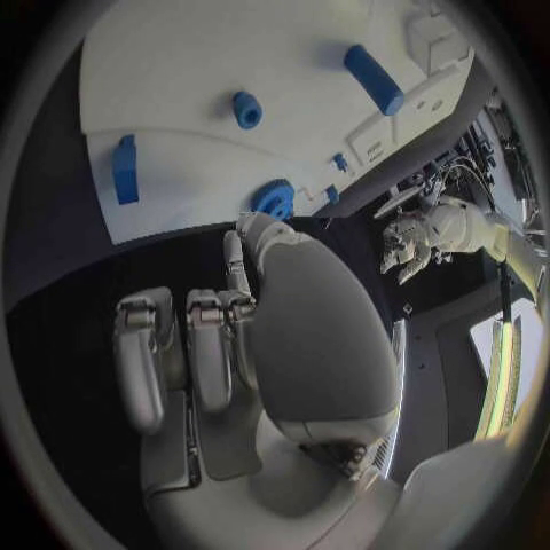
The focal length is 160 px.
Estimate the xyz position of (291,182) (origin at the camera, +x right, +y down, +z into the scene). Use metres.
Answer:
(0.028, -0.099, 0.191)

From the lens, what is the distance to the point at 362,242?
2.006 metres

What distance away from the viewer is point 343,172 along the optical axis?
0.222 meters

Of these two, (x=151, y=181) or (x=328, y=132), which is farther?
(x=328, y=132)

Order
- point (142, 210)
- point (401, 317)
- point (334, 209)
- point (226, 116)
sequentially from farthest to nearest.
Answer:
point (401, 317) → point (334, 209) → point (142, 210) → point (226, 116)

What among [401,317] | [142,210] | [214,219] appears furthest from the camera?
[401,317]

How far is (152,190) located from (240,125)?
3.17 inches

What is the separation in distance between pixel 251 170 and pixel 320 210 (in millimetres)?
283

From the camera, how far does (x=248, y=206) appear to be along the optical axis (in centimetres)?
19.8

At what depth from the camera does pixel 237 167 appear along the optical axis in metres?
0.123

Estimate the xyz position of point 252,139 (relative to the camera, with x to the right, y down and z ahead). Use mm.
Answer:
(-13, -76, 91)

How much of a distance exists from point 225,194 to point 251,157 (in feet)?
0.149

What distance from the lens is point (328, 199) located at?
1.080 ft

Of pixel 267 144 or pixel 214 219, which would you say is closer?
pixel 267 144

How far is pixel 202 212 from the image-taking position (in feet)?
0.509

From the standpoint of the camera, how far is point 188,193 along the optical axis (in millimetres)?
117

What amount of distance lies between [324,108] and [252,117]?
7.4cm

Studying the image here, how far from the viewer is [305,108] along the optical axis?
0.281ft

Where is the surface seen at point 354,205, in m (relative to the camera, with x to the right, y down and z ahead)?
(0.317, -0.211, 0.514)

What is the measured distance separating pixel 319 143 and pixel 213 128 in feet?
0.381

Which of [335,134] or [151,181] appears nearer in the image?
[151,181]

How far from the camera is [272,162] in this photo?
0.137 meters

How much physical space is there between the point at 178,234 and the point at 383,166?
401mm
